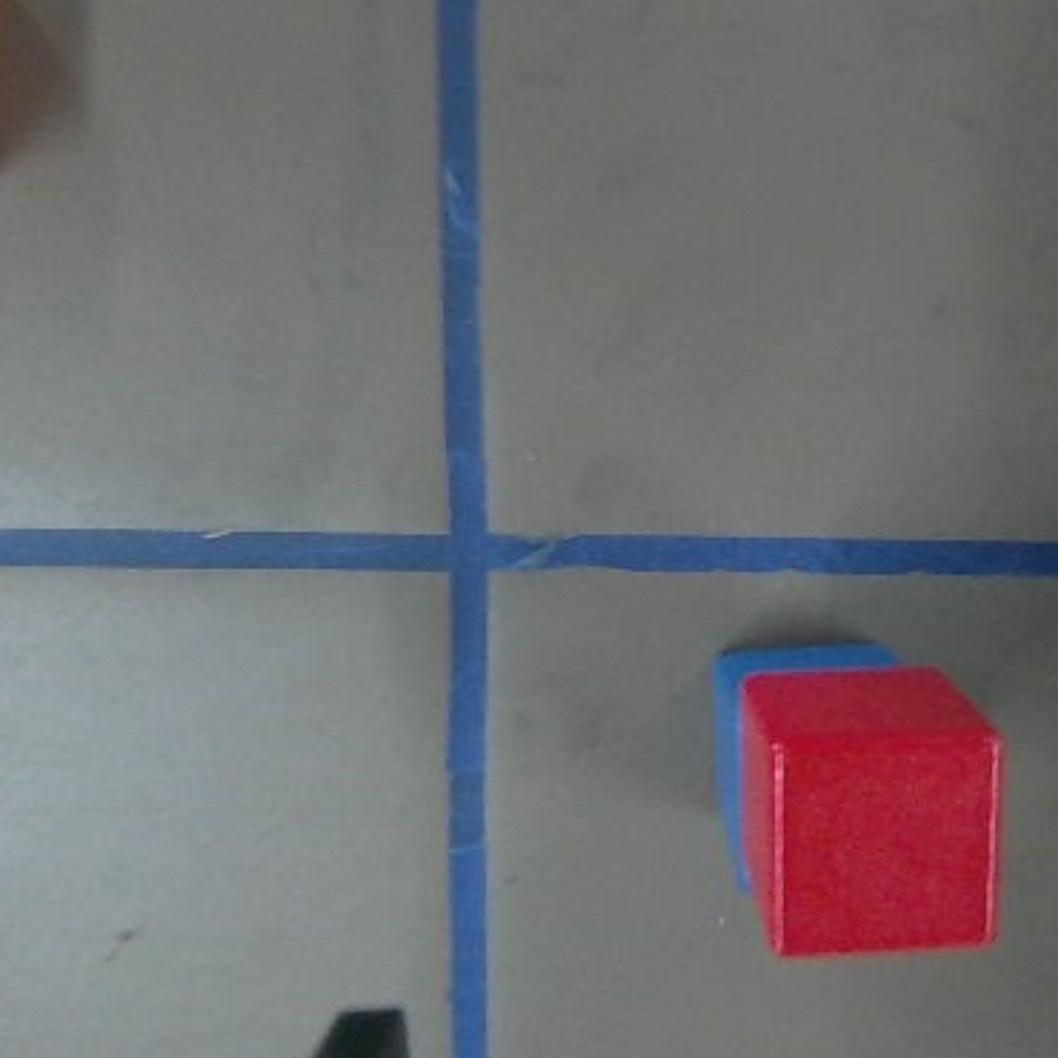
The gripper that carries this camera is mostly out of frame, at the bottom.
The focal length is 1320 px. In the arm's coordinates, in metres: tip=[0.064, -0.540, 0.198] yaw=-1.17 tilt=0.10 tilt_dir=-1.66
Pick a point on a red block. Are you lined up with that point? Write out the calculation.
Red block: pixel (876, 767)
Where the gripper would land: (685, 659)
Offset right in the picture ≈ 0.033 m
Offset up in the picture ≈ -0.002 m
Picture right, in the arm's axes = (cos(yaw), sin(yaw)) = (cos(-1.17), sin(-1.17)) = (0.390, -0.921)
Picture up, in the arm's axes = (-sin(yaw), cos(yaw)) = (0.921, 0.390)
Move = offset right * picture right + offset up * picture up = 0.033 * (0.390, -0.921) + (-0.002) * (0.921, 0.390) = (0.011, -0.031) m
New position = tip + move = (0.064, -0.540) + (0.011, -0.031) = (0.075, -0.571) m
Length of the move = sqrt(0.011^2 + (-0.031)^2) = 0.033 m
Lined up (within 0.02 m)? 0.033 >= 0.02, so no
